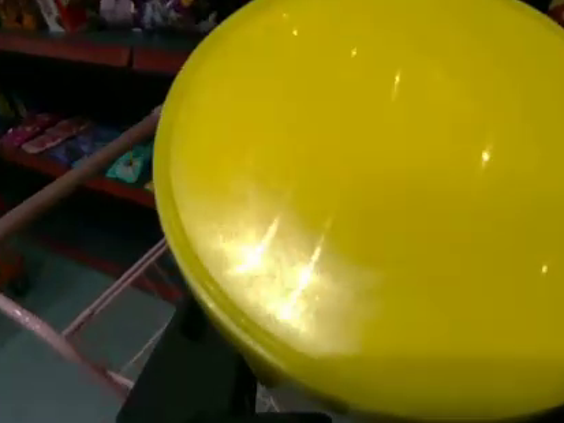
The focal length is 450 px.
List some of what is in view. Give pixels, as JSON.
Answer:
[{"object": "yellow lid", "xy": [413, 187]}]

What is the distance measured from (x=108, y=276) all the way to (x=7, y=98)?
748 millimetres

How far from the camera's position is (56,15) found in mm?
1108

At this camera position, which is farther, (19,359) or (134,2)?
(19,359)

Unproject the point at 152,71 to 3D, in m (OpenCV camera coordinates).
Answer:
(-0.264, -0.287, 0.940)

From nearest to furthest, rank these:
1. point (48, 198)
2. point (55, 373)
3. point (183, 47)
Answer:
point (48, 198)
point (183, 47)
point (55, 373)

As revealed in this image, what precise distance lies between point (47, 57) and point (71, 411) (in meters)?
1.018

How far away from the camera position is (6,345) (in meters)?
1.597

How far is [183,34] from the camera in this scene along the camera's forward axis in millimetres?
970

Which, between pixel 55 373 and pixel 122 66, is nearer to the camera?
pixel 122 66

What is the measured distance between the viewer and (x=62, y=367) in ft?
4.871

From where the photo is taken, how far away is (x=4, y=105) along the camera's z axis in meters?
1.691

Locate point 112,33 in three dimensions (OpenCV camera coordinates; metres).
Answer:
(-0.389, -0.413, 1.067)

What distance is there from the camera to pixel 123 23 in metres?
1.048

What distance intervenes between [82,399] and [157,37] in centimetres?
109.7

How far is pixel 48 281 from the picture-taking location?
1831mm

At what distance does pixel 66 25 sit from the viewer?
110.7 cm

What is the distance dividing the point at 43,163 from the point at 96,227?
0.520 meters
